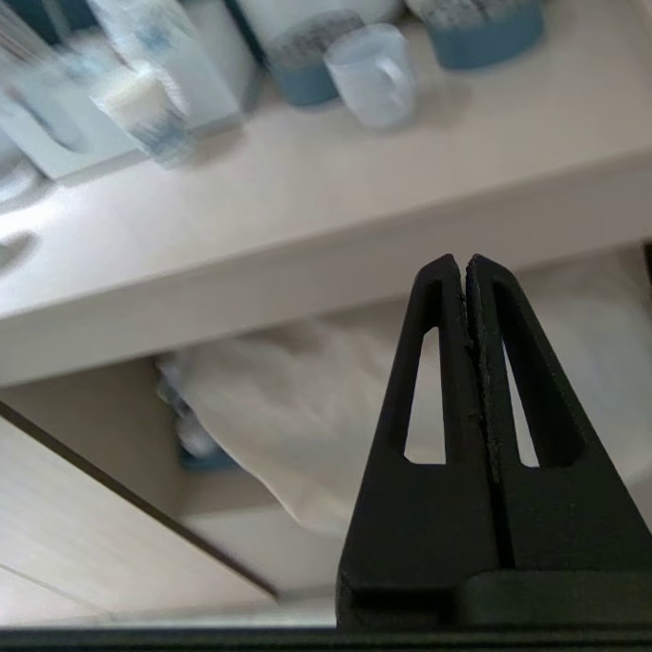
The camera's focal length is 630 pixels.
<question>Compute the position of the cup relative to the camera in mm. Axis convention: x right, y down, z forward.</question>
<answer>(-40, -214, 553)</answer>
